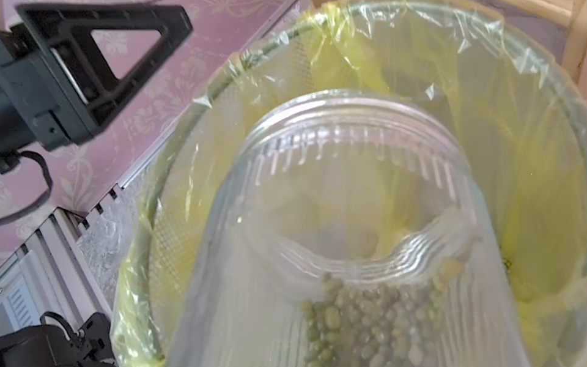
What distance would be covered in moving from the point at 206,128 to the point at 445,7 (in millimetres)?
150

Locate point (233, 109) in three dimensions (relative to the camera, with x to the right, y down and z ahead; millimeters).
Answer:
(-35, -43, 260)

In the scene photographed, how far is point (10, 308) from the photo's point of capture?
0.666 m

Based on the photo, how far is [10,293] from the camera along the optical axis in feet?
2.223

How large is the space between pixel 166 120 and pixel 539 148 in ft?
2.145

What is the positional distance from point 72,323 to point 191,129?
474 millimetres

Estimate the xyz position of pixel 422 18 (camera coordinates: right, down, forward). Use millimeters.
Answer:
(72, -85, 220)

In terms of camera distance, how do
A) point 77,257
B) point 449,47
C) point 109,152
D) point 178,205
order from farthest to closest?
point 109,152
point 77,257
point 178,205
point 449,47

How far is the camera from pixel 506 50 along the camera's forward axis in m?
0.191

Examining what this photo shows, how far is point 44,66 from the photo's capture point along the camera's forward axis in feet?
0.720

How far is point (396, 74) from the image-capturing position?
0.252 m

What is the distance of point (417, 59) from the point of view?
238mm

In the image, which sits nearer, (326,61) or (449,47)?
(449,47)

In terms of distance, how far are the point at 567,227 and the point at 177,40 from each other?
0.228 m

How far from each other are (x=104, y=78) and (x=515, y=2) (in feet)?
0.880

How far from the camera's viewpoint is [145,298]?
0.221 m

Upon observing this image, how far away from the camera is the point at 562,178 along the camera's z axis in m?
0.178

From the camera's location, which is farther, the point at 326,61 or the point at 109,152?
the point at 109,152

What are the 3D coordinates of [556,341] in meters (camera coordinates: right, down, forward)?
(0.095, 0.053, 0.138)

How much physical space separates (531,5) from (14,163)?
0.347 metres

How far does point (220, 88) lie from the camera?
0.838 feet

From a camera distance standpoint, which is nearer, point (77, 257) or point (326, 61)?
point (326, 61)

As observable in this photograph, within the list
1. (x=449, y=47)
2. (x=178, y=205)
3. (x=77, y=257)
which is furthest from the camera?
(x=77, y=257)
